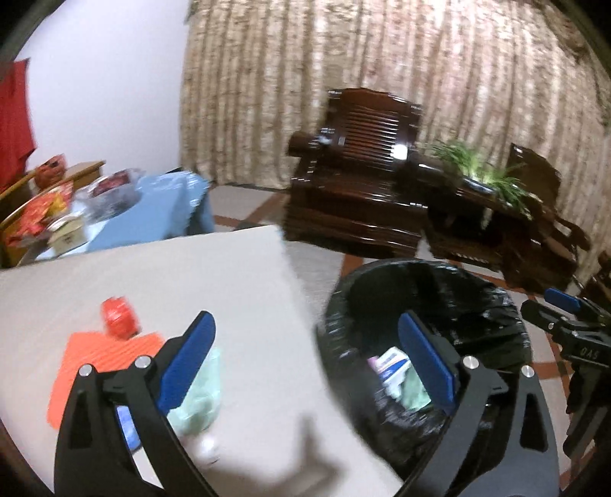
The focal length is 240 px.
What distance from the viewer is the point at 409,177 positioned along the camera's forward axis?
1.21 m

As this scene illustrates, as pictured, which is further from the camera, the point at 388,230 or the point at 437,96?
the point at 437,96

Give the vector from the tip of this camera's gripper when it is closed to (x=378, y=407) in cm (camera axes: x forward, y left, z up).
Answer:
(3.9, -6.2, -10.5)

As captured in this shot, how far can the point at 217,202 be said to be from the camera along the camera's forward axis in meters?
1.83

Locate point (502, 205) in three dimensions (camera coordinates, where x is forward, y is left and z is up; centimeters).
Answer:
(111.8, -126.0, 29.3)

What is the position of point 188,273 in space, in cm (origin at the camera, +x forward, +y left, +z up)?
(36.3, 20.4, -3.8)

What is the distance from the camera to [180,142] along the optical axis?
2.09m

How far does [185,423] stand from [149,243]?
387 mm

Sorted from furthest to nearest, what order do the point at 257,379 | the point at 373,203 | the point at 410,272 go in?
the point at 373,203, the point at 410,272, the point at 257,379

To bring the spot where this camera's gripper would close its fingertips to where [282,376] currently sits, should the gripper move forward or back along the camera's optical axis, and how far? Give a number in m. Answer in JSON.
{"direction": "forward", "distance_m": 0.108}

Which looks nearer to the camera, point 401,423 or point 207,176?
point 401,423

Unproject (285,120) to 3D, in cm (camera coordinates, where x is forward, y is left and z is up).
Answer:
(183.8, 19.9, 114.5)

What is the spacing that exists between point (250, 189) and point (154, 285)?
1.94m

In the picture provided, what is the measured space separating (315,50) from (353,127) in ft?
2.59

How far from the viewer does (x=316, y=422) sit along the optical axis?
0.638ft

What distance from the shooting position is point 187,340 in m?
0.08

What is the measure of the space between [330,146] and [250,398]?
5.537 feet

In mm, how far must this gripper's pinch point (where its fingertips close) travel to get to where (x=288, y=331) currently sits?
180

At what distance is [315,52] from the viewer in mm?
1414

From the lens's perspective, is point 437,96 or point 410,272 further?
point 437,96

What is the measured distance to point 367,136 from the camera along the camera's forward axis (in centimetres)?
154.7

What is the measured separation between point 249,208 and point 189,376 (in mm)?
1778

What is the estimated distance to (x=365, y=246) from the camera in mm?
1392

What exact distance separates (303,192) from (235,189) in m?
1.10

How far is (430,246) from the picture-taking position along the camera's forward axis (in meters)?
1.50

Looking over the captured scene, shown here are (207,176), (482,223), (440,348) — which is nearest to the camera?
(440,348)

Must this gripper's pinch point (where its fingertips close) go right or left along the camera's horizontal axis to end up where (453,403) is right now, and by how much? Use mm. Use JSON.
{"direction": "right", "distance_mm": 48}
